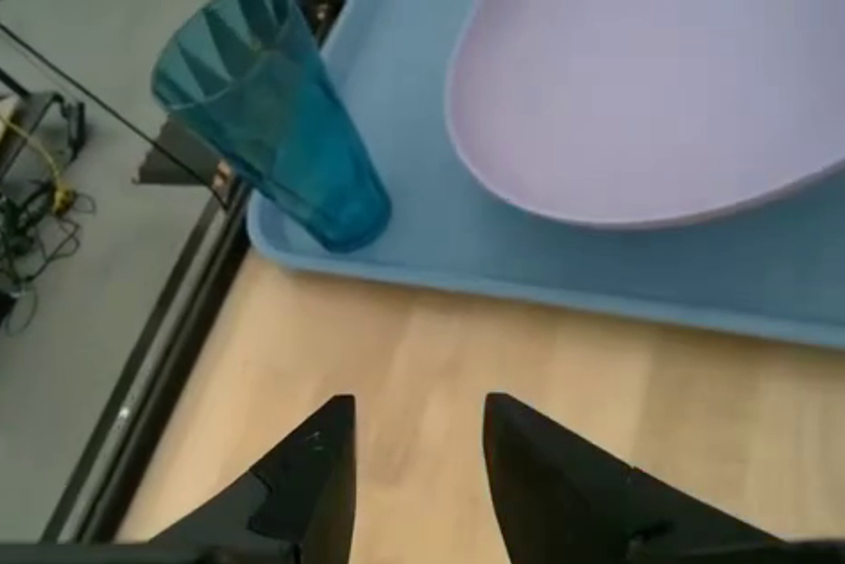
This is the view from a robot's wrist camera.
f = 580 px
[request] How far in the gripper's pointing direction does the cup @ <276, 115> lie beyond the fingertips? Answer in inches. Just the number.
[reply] 8.9
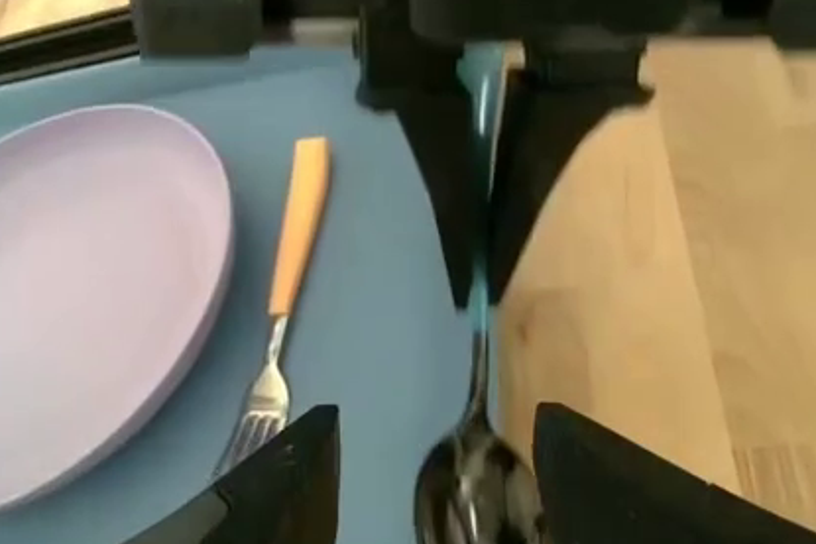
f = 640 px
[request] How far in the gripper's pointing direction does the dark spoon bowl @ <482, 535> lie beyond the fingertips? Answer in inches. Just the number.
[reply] 1.1
